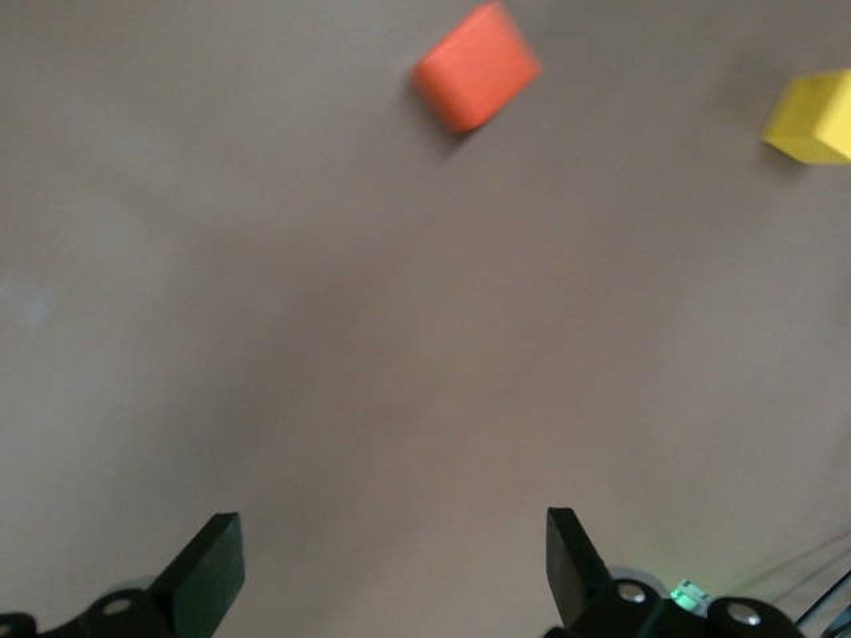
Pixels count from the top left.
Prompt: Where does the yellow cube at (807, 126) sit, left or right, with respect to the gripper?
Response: Right, as far as I can tell.

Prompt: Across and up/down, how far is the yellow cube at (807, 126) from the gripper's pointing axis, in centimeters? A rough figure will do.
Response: You'd move 28 centimeters right and 19 centimeters up.

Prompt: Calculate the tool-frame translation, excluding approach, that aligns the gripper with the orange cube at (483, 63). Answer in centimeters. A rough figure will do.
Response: It's 4 centimeters right and 20 centimeters up.

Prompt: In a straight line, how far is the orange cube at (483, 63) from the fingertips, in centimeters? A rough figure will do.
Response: The gap is 26 centimeters.

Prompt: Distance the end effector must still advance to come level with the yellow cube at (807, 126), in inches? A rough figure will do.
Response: Still 9 inches.

